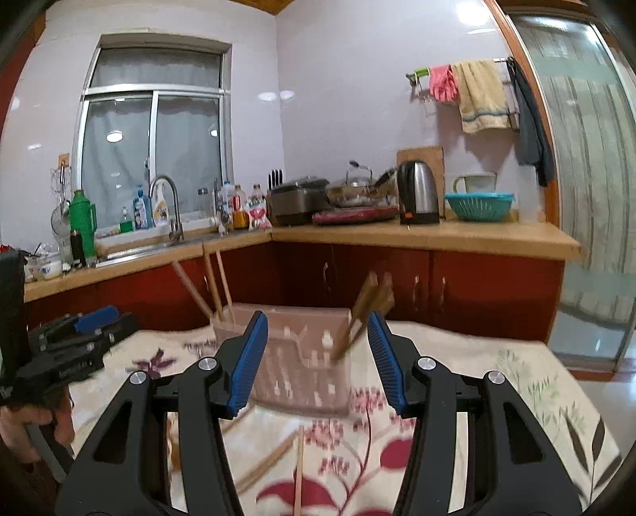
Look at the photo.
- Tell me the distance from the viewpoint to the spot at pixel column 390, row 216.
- Maybe 102.8 cm.
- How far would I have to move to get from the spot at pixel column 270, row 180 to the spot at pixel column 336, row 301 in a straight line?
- Estimated: 88.3 cm.
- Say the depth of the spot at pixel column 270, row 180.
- Maybe 140.7 cm.
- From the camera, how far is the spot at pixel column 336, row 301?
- About 89.4 cm.
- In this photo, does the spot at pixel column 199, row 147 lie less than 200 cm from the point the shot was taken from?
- Yes
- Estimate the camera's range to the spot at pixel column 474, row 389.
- Maybe 6.5 cm.
